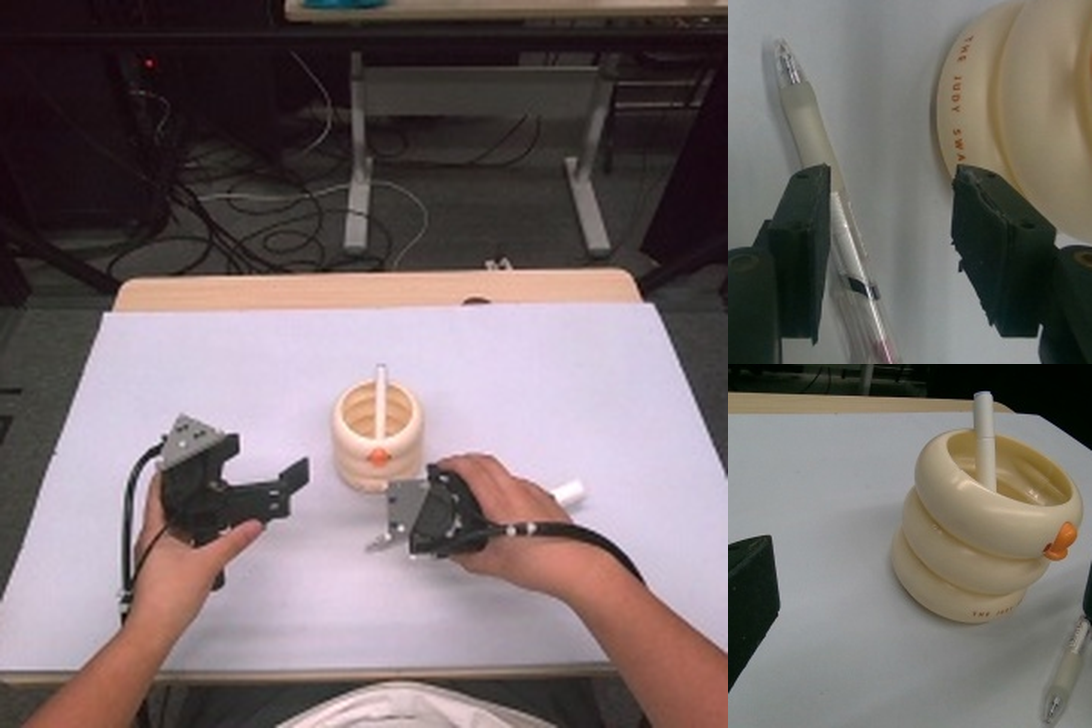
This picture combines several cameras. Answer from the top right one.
Range to the cream ringed holder at 1060,110? Answer in a sentence. -> The camera's distance to the cream ringed holder at 1060,110 comes out to 4.6 inches.
Range to the surface at 876,243? Answer in a sentence. -> The camera's distance to the surface at 876,243 comes out to 6.0 inches.
Range to the surface at 736,318? Answer in a sentence. -> The camera's distance to the surface at 736,318 comes out to 2.1 inches.
Range to the surface at 1087,67? Answer in a sentence. -> The camera's distance to the surface at 1087,67 comes out to 4.4 inches.
Range to the surface at 853,75? Answer in a sentence. -> The camera's distance to the surface at 853,75 comes out to 5.8 inches.
Range to the surface at 912,348? Answer in a sentence. -> The camera's distance to the surface at 912,348 comes out to 6.3 inches.
